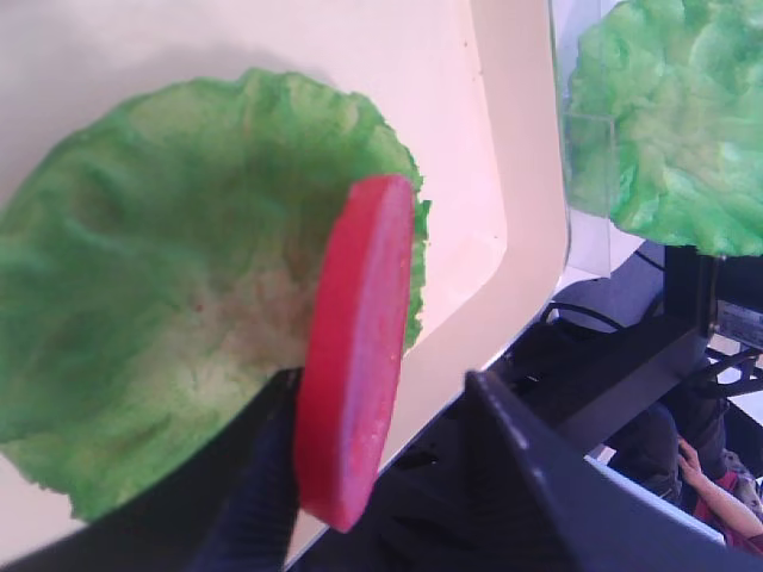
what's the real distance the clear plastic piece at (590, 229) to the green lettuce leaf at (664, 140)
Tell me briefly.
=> 4.7 cm or so.
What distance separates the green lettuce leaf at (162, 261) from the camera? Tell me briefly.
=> Estimated at 13.0 cm.
